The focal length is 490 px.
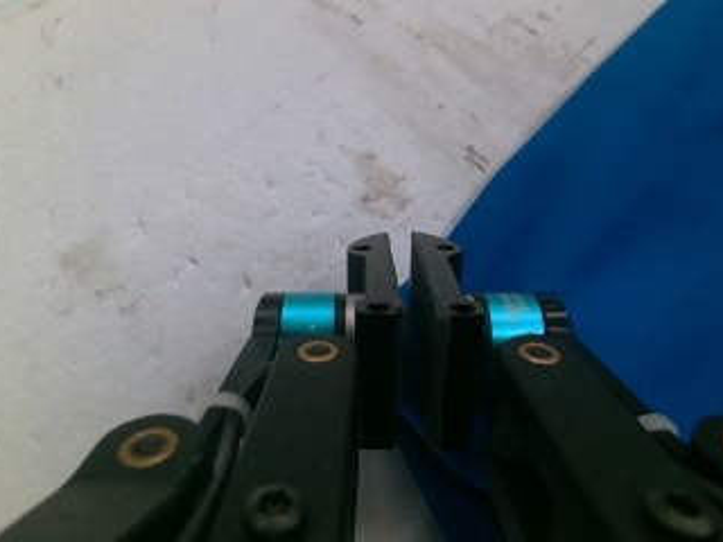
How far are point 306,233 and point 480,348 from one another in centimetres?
5.9

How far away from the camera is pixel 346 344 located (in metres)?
0.077

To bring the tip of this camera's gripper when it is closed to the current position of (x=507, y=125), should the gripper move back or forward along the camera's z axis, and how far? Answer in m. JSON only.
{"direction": "forward", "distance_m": 0.038}

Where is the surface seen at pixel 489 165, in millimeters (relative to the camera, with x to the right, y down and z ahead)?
(36, -30, 139)

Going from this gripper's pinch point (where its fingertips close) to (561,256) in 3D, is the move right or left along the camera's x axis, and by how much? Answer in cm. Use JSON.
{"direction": "right", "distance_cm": 3.8}

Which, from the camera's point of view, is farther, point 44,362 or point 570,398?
point 44,362

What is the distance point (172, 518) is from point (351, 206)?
9.1 centimetres

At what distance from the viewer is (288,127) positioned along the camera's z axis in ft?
0.457

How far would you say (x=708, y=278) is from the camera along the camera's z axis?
11.5cm

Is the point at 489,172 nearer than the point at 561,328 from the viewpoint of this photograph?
No

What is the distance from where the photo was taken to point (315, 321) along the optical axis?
0.279 feet

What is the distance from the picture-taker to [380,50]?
0.158m

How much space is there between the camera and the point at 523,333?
0.083 metres

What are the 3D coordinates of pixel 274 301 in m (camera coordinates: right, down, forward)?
(-0.015, 0.005, 0.087)

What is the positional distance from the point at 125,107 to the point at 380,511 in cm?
12.3

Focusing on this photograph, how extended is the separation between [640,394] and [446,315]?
4.8 centimetres

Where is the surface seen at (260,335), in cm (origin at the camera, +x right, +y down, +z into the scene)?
(-1.7, 1.1, 8.4)

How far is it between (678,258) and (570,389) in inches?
2.89

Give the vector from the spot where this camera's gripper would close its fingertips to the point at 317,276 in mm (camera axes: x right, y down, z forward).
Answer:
(-20, -1, 8)

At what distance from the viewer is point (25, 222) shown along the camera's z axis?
11.7 centimetres

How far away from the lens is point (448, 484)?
8.7cm

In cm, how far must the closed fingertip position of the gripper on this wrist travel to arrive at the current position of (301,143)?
5.2

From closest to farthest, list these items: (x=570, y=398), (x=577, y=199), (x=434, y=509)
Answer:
(x=570, y=398)
(x=434, y=509)
(x=577, y=199)

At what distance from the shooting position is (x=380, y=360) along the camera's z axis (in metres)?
0.083

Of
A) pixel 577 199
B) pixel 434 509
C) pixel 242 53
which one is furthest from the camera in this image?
pixel 242 53

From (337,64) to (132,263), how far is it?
0.087 meters

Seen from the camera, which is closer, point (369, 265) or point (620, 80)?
point (369, 265)
